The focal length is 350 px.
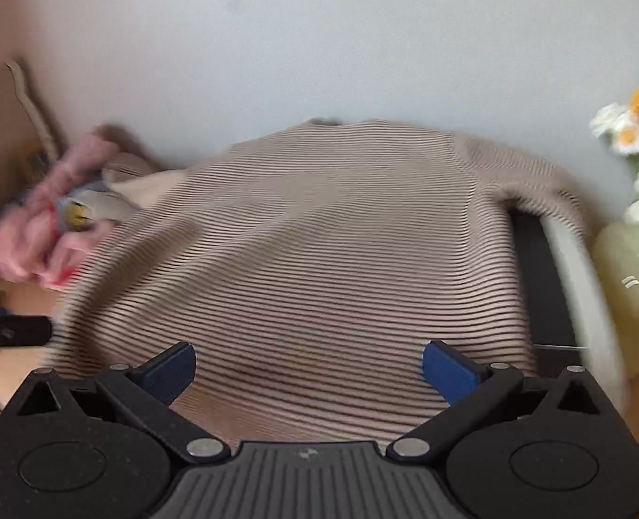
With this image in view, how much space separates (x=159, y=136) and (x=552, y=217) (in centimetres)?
54.8

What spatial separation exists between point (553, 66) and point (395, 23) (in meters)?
0.19

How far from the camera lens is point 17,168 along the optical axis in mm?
623

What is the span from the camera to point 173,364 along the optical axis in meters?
0.10

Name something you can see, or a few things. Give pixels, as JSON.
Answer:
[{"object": "striped sweater", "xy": [305, 262]}, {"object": "dark board", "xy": [540, 281]}]

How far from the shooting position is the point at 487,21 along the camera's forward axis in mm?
281

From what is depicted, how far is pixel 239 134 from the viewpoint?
1.530 ft

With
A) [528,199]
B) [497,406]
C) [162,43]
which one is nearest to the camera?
[497,406]

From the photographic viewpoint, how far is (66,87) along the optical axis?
0.48 meters

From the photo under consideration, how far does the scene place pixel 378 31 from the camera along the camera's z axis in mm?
330

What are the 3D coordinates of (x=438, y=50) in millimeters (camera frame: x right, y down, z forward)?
(138, -234, 324)

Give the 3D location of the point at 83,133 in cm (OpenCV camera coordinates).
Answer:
(-46.4, -25.4, 53.9)

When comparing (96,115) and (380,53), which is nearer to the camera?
(380,53)

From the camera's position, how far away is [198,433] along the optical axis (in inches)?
2.37

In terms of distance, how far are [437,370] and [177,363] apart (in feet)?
0.29

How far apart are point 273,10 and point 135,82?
26.5 centimetres

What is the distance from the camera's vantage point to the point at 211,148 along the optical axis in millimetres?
492
